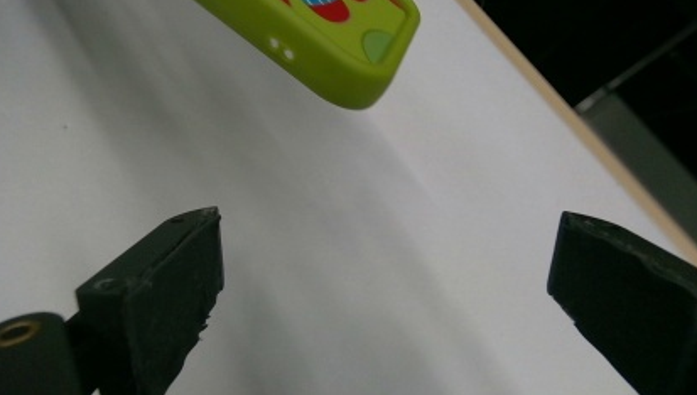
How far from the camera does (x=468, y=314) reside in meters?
0.19

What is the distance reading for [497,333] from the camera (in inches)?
7.61

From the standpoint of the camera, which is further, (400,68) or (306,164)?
(400,68)

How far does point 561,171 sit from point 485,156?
88mm

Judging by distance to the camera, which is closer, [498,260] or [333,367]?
[333,367]

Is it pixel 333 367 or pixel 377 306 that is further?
pixel 377 306

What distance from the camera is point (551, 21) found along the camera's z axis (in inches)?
49.12

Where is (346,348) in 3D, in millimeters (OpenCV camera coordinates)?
(-1, 64, 155)

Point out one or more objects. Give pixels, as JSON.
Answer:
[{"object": "case", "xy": [329, 36]}]

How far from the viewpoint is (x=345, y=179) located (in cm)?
20.0

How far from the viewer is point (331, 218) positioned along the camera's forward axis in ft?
0.60

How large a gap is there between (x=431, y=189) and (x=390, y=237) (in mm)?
50

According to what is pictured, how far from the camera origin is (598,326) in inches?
3.00

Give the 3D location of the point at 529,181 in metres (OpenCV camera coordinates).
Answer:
(0.138, -0.012, 0.279)

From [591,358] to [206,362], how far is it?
21.3cm

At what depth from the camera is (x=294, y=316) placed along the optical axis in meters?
0.15

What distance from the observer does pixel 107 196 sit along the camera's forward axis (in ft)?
0.47

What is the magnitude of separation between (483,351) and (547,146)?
0.21 m
